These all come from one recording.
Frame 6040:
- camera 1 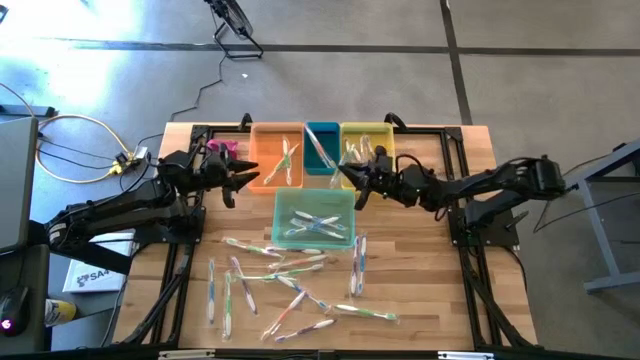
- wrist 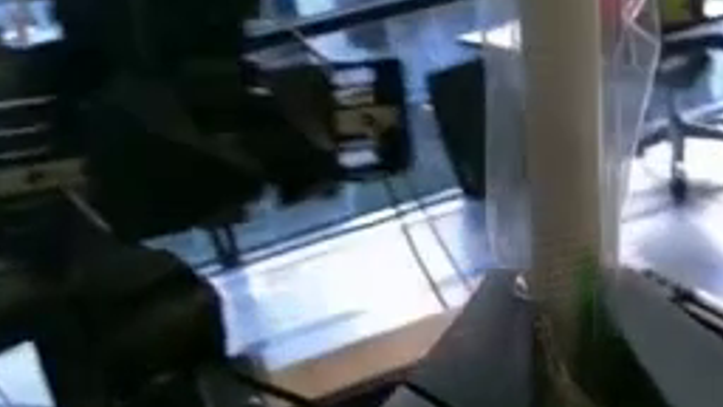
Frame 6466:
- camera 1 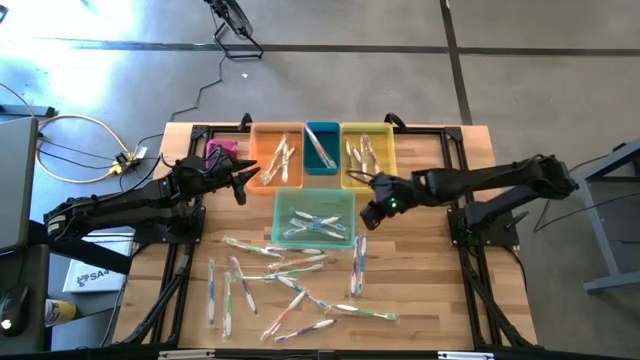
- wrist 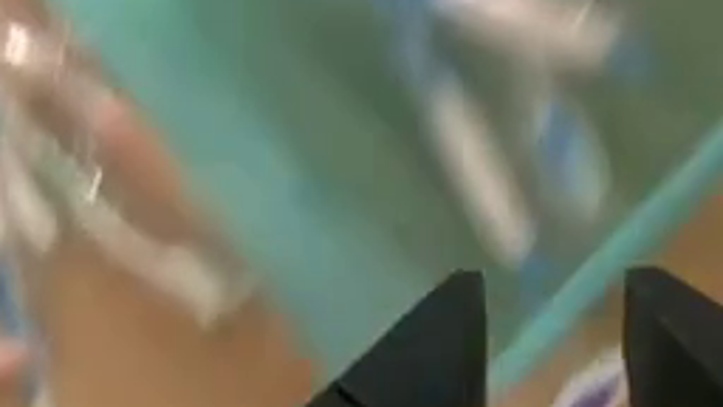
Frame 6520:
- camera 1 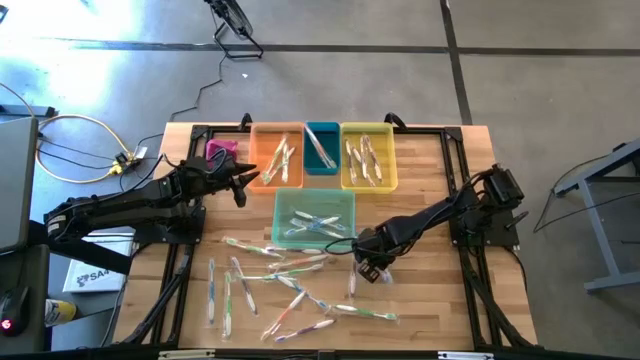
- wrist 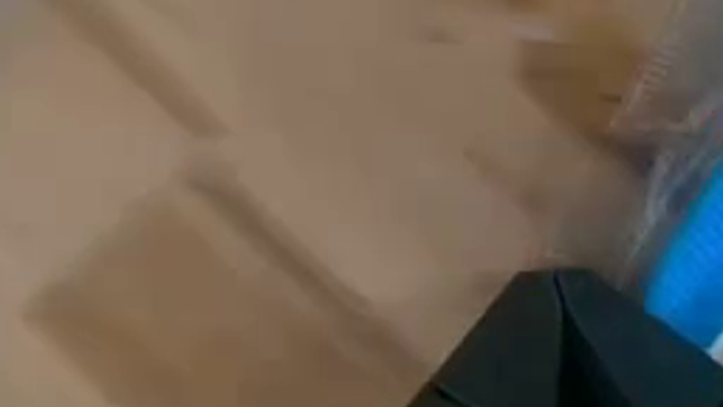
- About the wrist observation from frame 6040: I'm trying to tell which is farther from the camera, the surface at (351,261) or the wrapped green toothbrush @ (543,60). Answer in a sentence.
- Out of the surface at (351,261) and the wrapped green toothbrush @ (543,60), the one further from the camera is the surface at (351,261).
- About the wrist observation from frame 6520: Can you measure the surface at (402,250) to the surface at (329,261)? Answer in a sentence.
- As the crow flies, the surface at (402,250) to the surface at (329,261) is 0.01 m.
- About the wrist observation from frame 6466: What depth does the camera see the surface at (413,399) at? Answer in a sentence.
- Measured from the camera, the surface at (413,399) is 0.07 m away.
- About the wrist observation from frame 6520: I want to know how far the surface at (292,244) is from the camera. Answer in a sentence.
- The distance between the lens and the surface at (292,244) is 0.11 m.
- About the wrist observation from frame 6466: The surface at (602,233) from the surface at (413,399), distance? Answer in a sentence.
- As the crow flies, the surface at (602,233) to the surface at (413,399) is 0.20 m.
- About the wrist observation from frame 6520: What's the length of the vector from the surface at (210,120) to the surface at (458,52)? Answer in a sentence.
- Measured point to point, the surface at (210,120) and the surface at (458,52) are 0.03 m apart.
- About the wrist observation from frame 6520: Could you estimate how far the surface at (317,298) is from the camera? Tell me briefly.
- The surface at (317,298) sits 0.11 m from the camera.
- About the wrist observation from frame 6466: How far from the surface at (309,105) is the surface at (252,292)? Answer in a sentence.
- The segment joining the surface at (252,292) and the surface at (309,105) has a length of 0.07 m.
